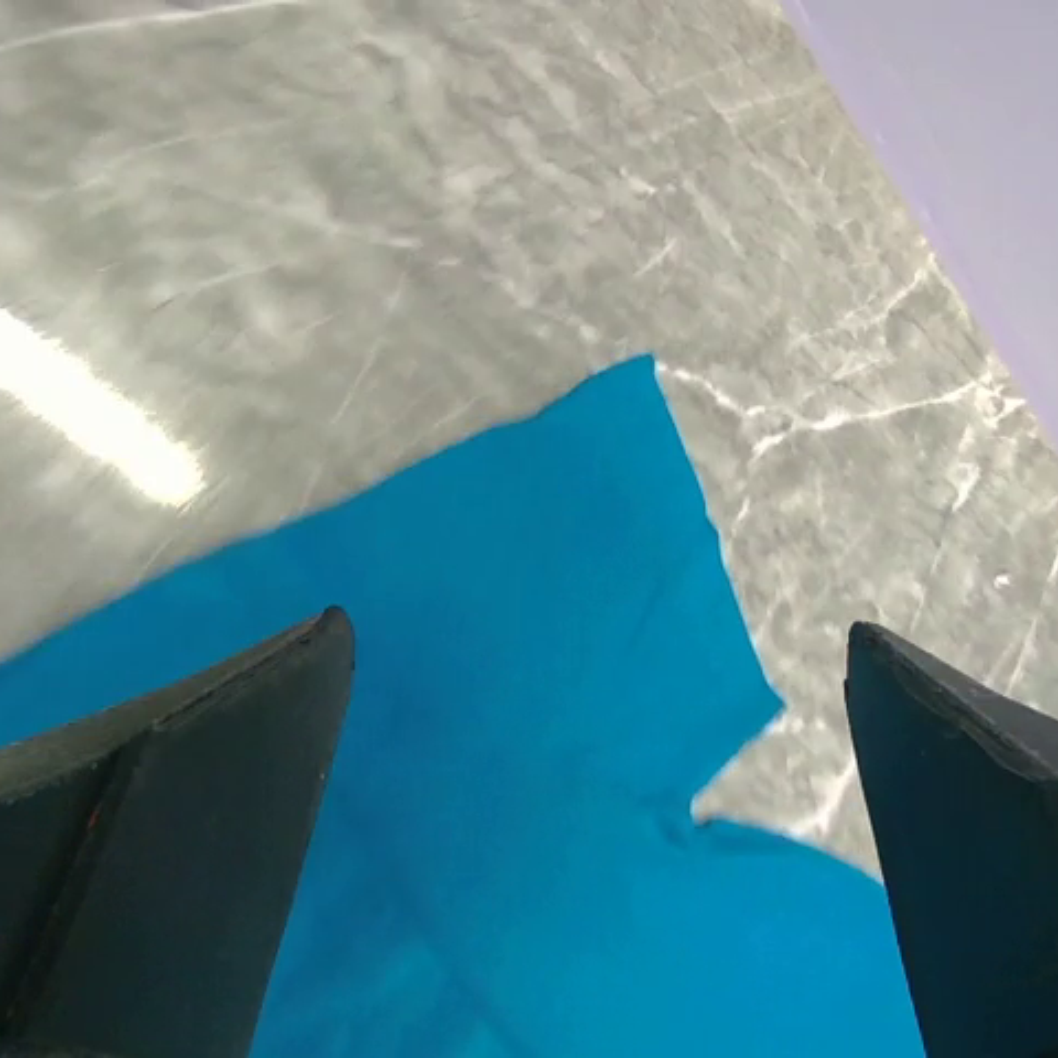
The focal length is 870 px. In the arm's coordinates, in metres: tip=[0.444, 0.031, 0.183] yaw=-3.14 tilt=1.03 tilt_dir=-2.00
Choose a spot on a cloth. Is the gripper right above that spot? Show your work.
Cloth: at (516, 893)
Spot straight below the gripper: (330, 588)
Gap right in the picture ≈ 0.071 m
Gap up in the picture ≈ -0.118 m
Picture right, in the arm's axes = (cos(yaw), sin(yaw)) = (cos(-3.14), sin(-3.14)) = (-1.000, -0.002)
Picture up, in the arm's axes = (-sin(yaw), cos(yaw)) = (0.002, -1.000)
Move = gap right · picture right + gap up · picture up = 0.071 · (-1.000, -0.002) + (-0.118) · (0.002, -1.000) = (-0.071, 0.118) m
New position = tip + move = (0.444, 0.031) + (-0.071, 0.118) = (0.373, 0.149) m
Distance to move = √((-0.071)² + 0.118²) = 0.138 m
Lined up (within 0.02 m)? 0.138 ≥ 0.02, so no
